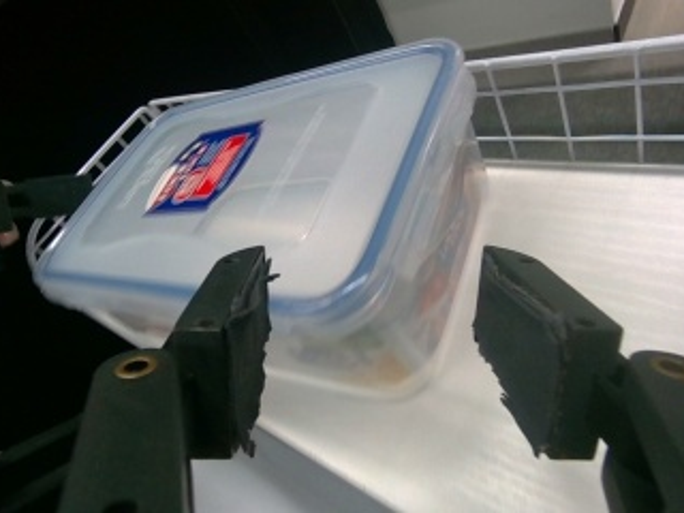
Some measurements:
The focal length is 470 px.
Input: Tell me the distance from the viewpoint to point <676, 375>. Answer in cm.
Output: about 6.6 cm
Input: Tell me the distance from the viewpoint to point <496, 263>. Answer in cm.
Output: about 9.4 cm
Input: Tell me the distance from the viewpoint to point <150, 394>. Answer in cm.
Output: about 6.2 cm
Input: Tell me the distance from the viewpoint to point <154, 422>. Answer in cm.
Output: about 5.8 cm
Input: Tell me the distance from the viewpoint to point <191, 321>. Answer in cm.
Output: about 7.5 cm
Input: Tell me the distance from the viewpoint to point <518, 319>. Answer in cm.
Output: about 8.3 cm
